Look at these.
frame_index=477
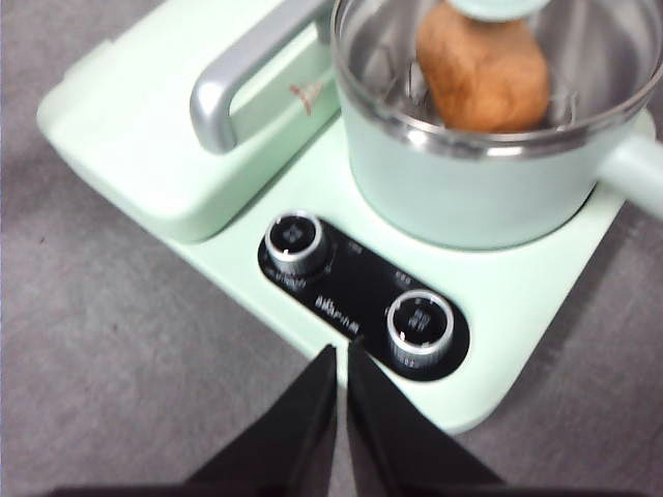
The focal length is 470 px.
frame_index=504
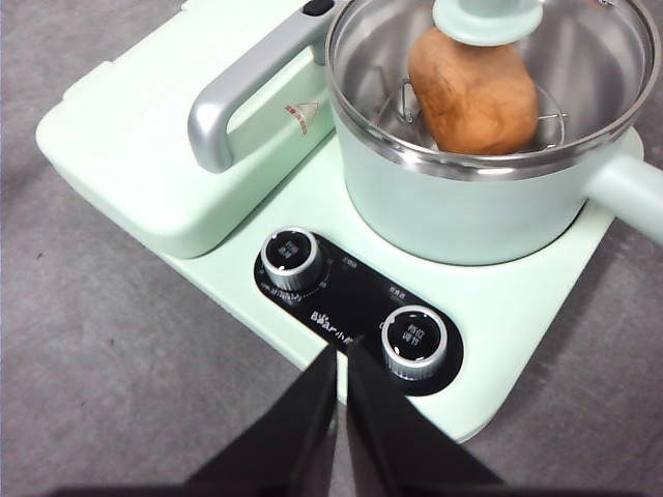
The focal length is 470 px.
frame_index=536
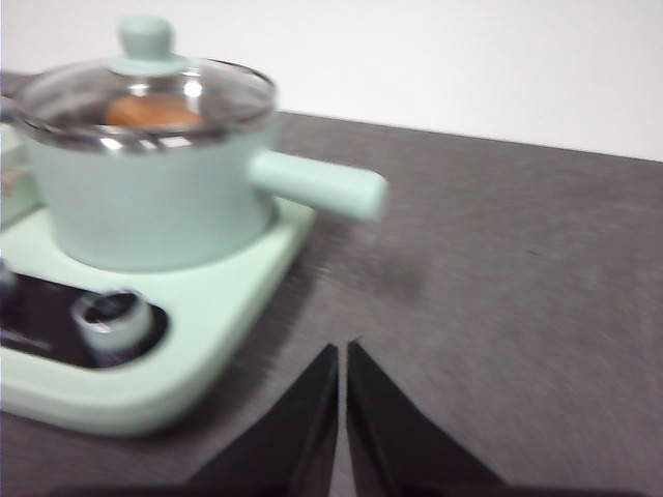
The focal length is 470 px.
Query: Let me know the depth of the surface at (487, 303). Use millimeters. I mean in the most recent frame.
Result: 373 millimeters
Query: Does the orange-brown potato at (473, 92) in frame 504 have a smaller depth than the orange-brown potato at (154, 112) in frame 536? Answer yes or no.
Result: yes
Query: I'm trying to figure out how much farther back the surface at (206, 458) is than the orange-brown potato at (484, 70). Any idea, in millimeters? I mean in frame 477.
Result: 56 millimeters
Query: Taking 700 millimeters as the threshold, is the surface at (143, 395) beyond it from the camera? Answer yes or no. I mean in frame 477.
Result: no
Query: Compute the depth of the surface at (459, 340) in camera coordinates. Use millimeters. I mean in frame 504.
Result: 249 millimeters
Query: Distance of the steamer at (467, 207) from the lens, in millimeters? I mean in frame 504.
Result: 223 millimeters
